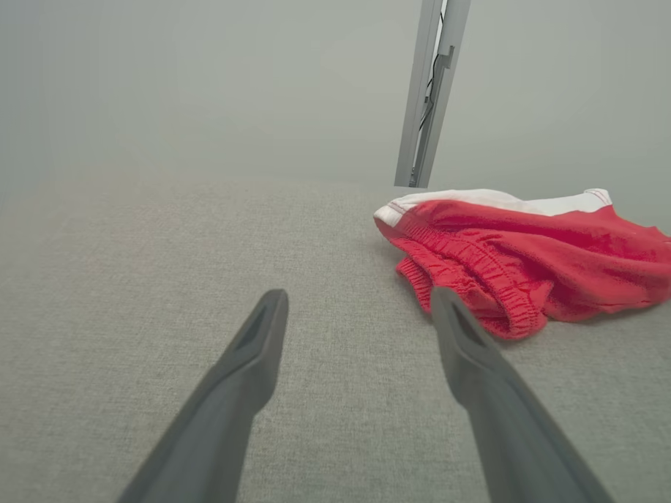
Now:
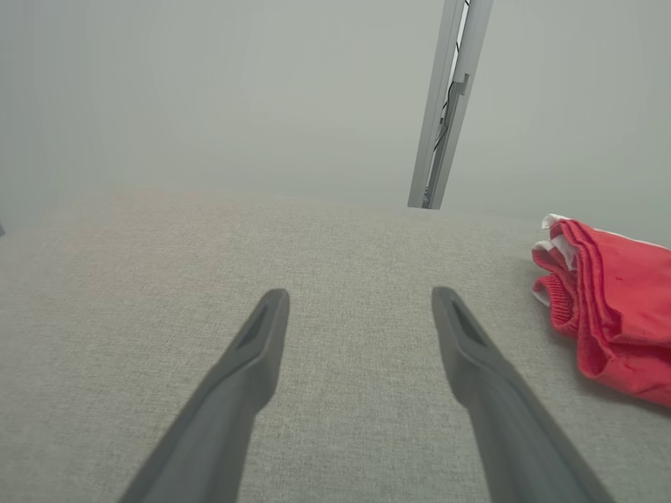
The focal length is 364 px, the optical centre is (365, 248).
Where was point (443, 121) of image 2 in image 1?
[428, 99]
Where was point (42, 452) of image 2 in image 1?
[2, 458]
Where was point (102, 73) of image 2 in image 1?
[66, 52]
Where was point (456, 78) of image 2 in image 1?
[441, 51]
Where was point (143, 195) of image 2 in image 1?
[113, 179]
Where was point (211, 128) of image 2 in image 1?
[187, 109]
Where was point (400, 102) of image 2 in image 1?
[384, 77]
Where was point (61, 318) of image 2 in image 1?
[23, 313]
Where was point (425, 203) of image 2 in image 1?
[412, 182]
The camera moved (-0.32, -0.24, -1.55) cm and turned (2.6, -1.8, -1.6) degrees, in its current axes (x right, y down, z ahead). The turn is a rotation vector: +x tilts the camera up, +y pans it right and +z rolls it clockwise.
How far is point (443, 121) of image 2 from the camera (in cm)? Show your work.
Same point in image 1: (428, 99)
Lens distortion: small
Corrected for the turn = (428, 99) rotated by (-2.6, 1.8, 1.6) degrees = (443, 119)
Disparity in y = 119 - 121 = -2 px, too small to triangulate
Depth by eye ≈ 68.2 cm
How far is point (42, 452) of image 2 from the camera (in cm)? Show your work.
Same point in image 1: (2, 458)
Lens distortion: too large to triangulate
Depth by eye ≈ 16.8 cm
